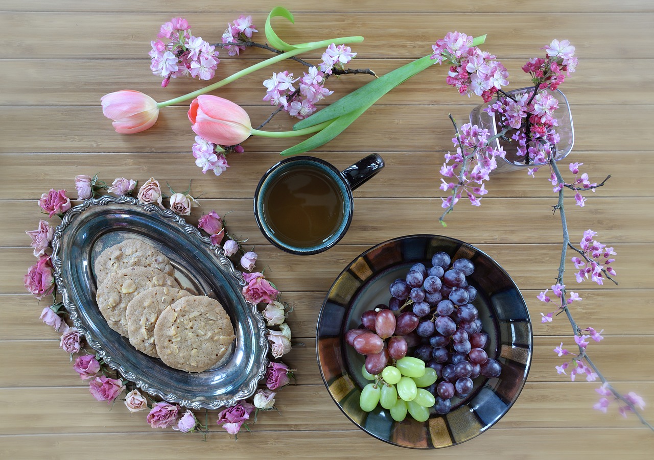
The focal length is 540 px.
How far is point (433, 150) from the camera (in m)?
0.556
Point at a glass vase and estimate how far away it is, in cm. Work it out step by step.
Location: (511, 144)
Edges: (471, 123), (574, 128)
Apparent size = √((574 − 471)² + (128 − 123)²) = 103 px
True size ≈ 9.9 cm
Depth = focal length × true size ÷ apparent size = 540 × 9.9 ÷ 103 = 51.9 cm
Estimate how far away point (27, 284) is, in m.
0.540
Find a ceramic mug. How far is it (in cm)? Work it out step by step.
Location: (309, 202)
Edges: (261, 229), (382, 160)
Apparent size = √((382 − 261)² + (229 − 160)²) = 139 px
True size ≈ 13.4 cm
Depth = focal length × true size ÷ apparent size = 540 × 13.4 ÷ 139 = 52.1 cm
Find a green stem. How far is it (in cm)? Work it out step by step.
Location: (259, 67)
Edges: (157, 104), (359, 36)
Apparent size = √((359 − 157)² + (104 − 36)²) = 213 px
True size ≈ 21.3 cm
Depth = focal length × true size ÷ apparent size = 540 × 21.3 ÷ 213 = 54.0 cm
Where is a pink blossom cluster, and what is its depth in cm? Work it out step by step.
Location: (464, 155)
Edges: (452, 205), (481, 128)
Apparent size = √((481 − 452)² + (205 − 128)²) = 82 px
True size ≈ 7.5 cm
Depth = focal length × true size ÷ apparent size = 540 × 7.5 ÷ 82 = 49.4 cm
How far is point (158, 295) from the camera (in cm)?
52.7
